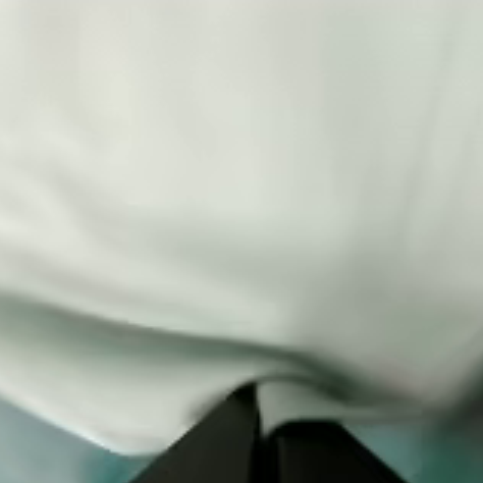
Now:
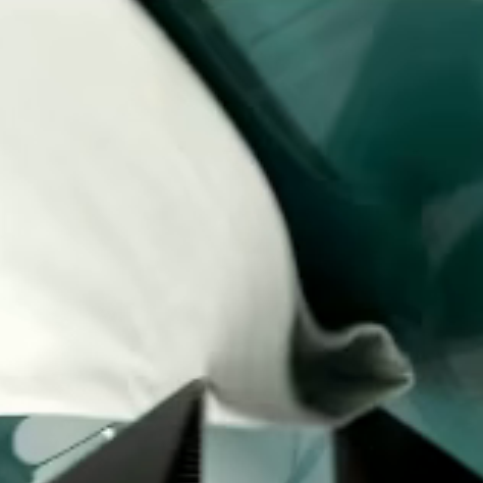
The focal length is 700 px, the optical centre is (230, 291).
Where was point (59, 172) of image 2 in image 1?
out of view
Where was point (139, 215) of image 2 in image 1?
out of view
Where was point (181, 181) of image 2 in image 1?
out of view
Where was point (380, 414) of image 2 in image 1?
on the gripper
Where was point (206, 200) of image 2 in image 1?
out of view
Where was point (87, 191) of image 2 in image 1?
out of view
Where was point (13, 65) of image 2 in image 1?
out of view
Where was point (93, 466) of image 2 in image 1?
on the gripper
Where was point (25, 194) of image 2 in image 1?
out of view
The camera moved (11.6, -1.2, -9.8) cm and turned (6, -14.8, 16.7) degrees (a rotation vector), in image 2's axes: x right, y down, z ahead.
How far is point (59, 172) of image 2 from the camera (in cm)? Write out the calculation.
Same point in image 1: out of view, so can't triangulate
Depth by eye: about 16.3 cm
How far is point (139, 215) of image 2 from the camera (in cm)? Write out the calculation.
Same point in image 1: out of view, so can't triangulate
Depth by eye: about 16.2 cm
